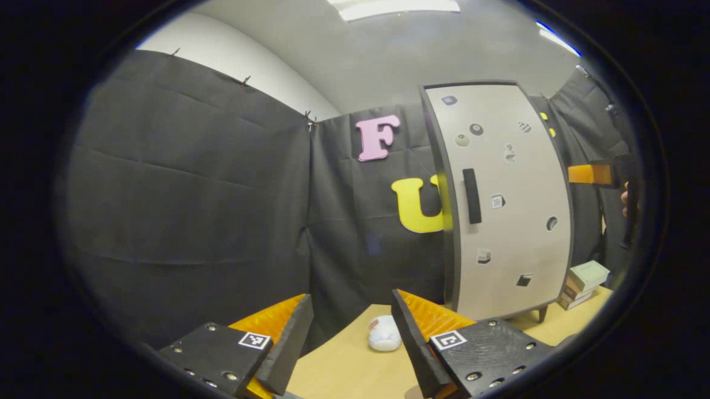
Along the depth axis, the spot at [311, 204] lies beyond the cabinet near [504, 201] by 84 centimeters.
Along the camera's viewing axis, the spot at [399, 142] is 115 centimeters out.
The camera's distance to the black vertical handle near [472, 196] comes out to 41 centimeters.
From the lens, the spot at [211, 217] is about 65 centimeters away.
The estimated depth of the spot at [301, 268] from the camera is 105 centimeters.
